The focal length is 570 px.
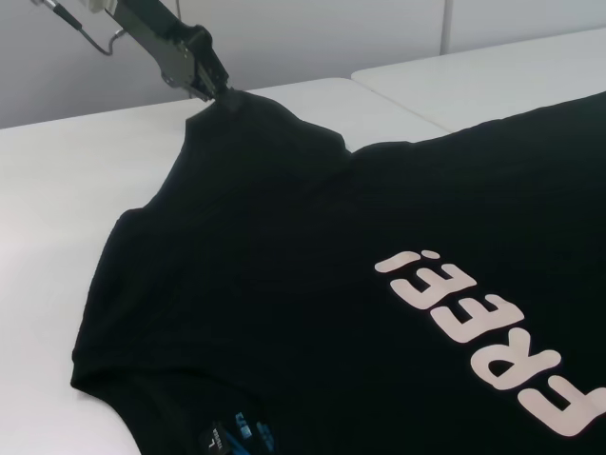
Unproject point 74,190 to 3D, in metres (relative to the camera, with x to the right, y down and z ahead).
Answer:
(-0.220, -0.035, 0.563)

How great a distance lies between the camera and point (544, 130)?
0.634 meters

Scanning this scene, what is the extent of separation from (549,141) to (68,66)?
24.75 inches

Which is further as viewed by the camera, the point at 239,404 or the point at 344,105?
the point at 344,105

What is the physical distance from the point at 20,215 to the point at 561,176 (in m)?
0.497

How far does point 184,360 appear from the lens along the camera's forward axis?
0.351 meters

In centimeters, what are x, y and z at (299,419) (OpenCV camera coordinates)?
(-0.2, 10.3, 30.9)

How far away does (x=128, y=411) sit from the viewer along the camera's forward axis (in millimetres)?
321

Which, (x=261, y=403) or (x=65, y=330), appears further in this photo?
(x=65, y=330)

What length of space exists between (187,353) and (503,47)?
2.656ft

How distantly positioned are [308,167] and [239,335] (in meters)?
0.237

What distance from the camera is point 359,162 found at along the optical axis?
0.577 metres

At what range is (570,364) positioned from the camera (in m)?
0.336

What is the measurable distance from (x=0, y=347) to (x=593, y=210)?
460mm

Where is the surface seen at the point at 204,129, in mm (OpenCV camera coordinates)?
(-105, -104, 616)

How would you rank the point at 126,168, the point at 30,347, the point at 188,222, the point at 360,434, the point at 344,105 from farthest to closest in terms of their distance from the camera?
the point at 344,105
the point at 126,168
the point at 188,222
the point at 30,347
the point at 360,434

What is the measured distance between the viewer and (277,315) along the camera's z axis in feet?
1.262

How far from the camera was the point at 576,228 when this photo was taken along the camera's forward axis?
1.519 ft

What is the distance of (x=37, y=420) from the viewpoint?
322 mm

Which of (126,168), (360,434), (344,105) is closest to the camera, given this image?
(360,434)

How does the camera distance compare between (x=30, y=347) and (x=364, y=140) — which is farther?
(x=364, y=140)

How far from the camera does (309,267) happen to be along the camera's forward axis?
0.430 m

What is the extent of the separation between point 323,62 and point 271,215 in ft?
1.564
